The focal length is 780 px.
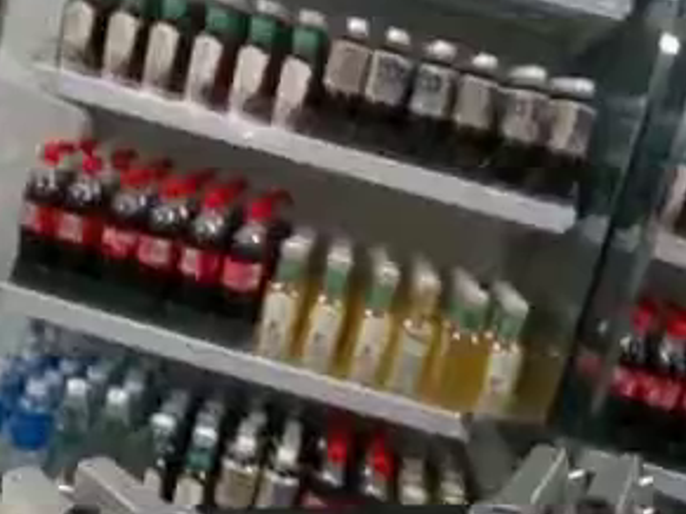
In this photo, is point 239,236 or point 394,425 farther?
point 394,425

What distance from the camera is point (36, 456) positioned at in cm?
127.2

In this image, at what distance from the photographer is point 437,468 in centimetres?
142.1

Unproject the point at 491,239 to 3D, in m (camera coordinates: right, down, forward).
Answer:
(0.297, -0.035, 1.601)

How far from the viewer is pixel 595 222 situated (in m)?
1.18

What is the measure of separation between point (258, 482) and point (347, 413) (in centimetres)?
22.1

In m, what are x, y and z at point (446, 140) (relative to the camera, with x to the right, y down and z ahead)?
(0.165, -0.187, 1.279)

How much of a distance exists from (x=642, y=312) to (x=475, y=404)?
1.045ft

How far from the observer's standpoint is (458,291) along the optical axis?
1.28 meters

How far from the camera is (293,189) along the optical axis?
1577 millimetres

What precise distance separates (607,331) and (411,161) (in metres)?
0.40

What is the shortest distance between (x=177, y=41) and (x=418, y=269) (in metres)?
0.54

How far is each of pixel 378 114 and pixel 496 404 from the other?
1.647ft

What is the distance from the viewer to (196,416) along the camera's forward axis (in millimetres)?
1368

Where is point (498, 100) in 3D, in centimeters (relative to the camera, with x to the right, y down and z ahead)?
(24.3, -24.6, 125.1)

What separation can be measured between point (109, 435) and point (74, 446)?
61mm

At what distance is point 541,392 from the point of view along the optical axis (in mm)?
1196

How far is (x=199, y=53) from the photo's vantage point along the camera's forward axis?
123.7 centimetres

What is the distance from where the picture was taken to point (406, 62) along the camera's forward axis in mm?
1249

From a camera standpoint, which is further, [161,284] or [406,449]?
[406,449]
